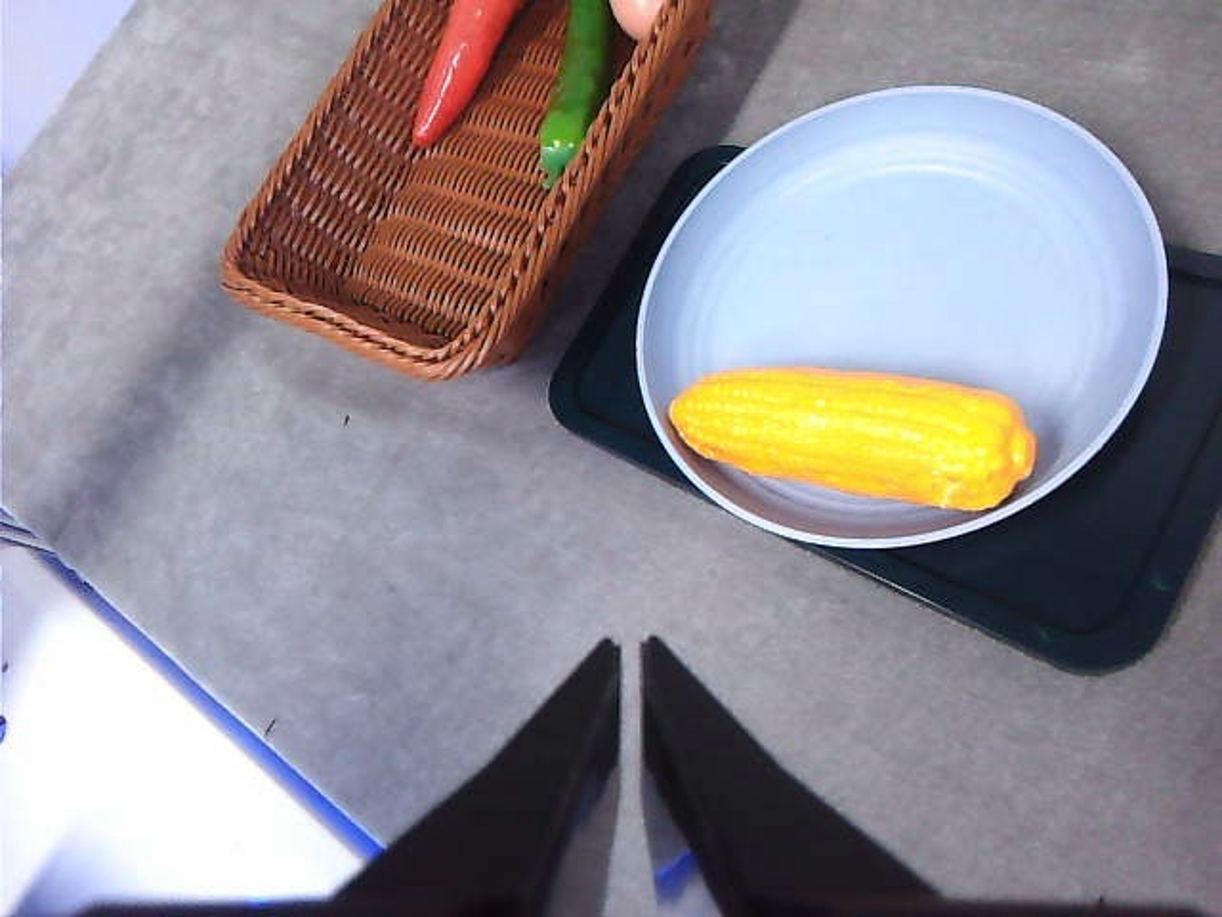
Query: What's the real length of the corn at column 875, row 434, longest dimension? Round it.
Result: I'd say 13 cm.
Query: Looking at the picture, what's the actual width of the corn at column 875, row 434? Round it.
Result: 4 cm
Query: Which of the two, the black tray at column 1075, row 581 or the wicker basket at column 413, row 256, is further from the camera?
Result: Farther: the wicker basket
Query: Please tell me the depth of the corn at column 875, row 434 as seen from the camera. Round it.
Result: Close to 30 cm.
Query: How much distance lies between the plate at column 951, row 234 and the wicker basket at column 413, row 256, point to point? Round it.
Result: Just about 27 cm.
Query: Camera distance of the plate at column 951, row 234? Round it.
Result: It's about 36 cm away.
